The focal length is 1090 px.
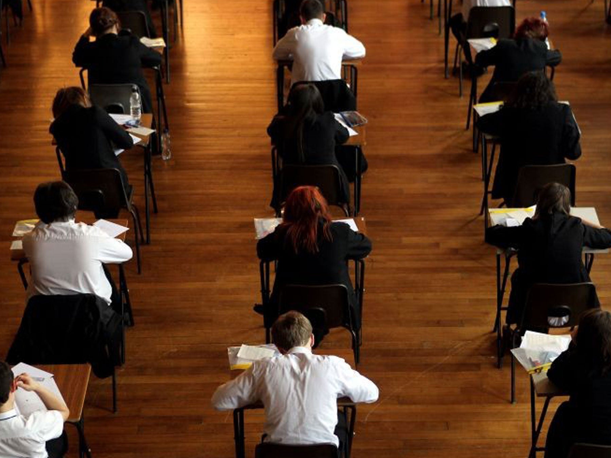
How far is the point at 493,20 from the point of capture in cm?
892

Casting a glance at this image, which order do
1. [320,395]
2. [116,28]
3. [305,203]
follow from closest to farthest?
[320,395] → [305,203] → [116,28]

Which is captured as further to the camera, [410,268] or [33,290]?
[410,268]

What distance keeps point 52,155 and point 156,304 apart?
2347 mm

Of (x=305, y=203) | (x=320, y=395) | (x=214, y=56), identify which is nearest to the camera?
(x=320, y=395)

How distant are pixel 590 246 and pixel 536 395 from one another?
0.91 m

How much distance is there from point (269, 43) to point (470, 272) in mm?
4220

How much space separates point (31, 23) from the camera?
435 inches

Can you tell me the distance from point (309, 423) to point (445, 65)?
590 centimetres

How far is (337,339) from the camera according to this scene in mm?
6653

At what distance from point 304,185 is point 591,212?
168 cm

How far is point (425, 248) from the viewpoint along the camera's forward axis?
7.47 metres

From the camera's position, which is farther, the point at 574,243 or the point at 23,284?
the point at 23,284

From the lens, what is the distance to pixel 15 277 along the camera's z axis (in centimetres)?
722

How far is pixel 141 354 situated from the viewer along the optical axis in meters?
6.49

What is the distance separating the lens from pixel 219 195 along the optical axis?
813cm

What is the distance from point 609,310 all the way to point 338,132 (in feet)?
6.65

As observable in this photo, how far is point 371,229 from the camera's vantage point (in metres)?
7.70

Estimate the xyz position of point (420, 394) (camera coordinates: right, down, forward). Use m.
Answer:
(0.65, 0.93, 6.13)

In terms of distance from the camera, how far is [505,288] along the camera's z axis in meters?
7.02

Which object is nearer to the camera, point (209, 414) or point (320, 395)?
point (320, 395)

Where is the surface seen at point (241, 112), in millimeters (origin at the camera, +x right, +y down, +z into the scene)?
(-545, -1001, 9319)

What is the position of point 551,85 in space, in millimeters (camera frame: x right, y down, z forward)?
(1536, -897, 6807)
